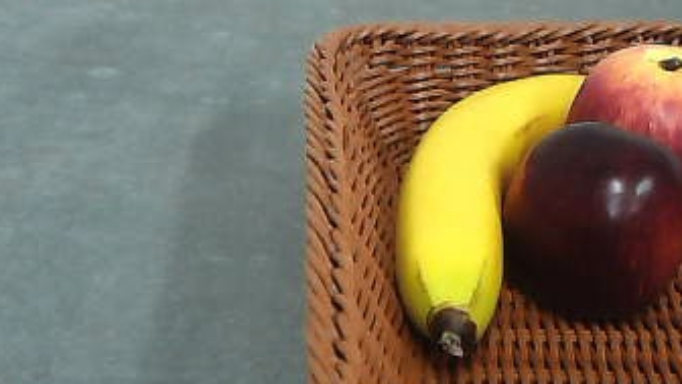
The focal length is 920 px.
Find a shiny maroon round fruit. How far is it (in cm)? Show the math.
Pixel: (595, 216)
Opposite edges: (559, 310), (633, 133)
Apparent size = √((633 − 559)² + (310 − 133)²) = 192 px
Actual size ≈ 6.5 cm
Distance = focal length × actual size ÷ apparent size = 920 × 6.5 ÷ 192 = 31.1 cm
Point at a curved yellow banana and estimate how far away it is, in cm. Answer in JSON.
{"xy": [459, 210], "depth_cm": 31.3}
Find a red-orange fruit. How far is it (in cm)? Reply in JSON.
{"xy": [670, 102], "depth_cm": 34.0}
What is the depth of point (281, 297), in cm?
35.5
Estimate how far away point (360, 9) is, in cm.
65.0
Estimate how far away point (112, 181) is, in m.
0.430
